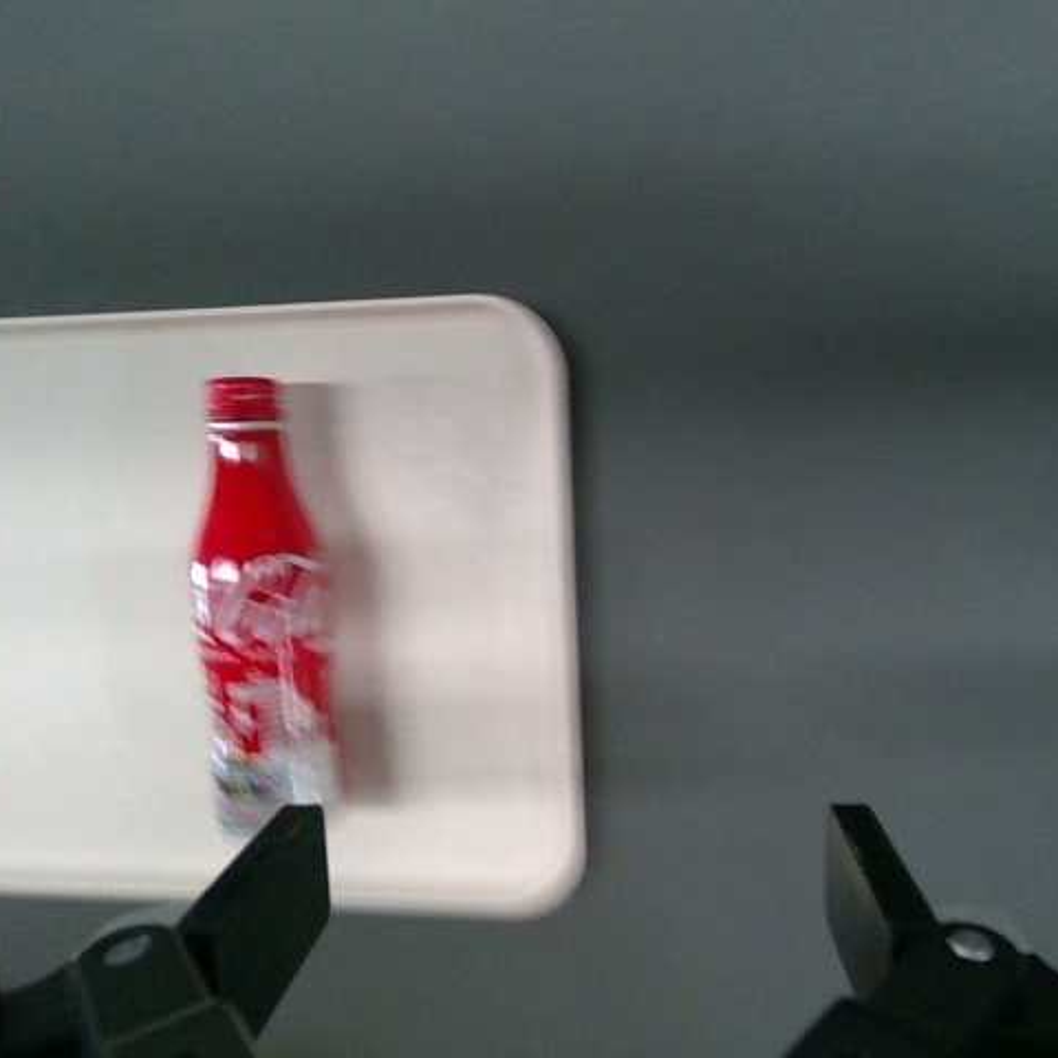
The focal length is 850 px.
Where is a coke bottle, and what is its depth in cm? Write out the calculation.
Position in the image: (263, 635)
Edges: (194, 611), (325, 598)
Apparent size = √((325 - 194)² + (611 - 598)²) = 132 px
Real size ≈ 5.1 cm
Distance = focal length · real size / apparent size = 850 · 5.1 / 132 = 32.8 cm
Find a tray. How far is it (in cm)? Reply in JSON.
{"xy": [503, 664], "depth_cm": 37.8}
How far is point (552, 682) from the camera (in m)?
0.377
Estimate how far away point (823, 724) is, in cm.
36.9
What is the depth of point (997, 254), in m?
0.340
